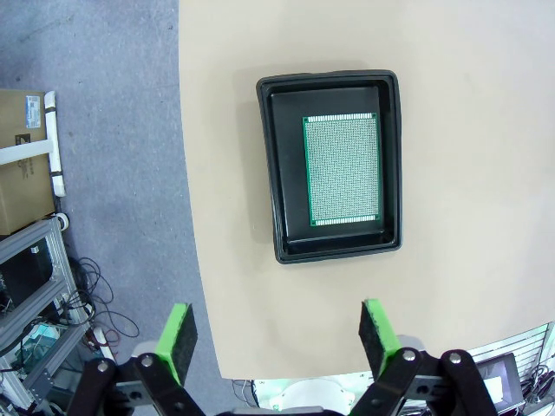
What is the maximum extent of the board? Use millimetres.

About 118 millimeters.

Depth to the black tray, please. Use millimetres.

330 millimeters.

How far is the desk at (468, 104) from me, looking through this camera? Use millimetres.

308 millimeters.

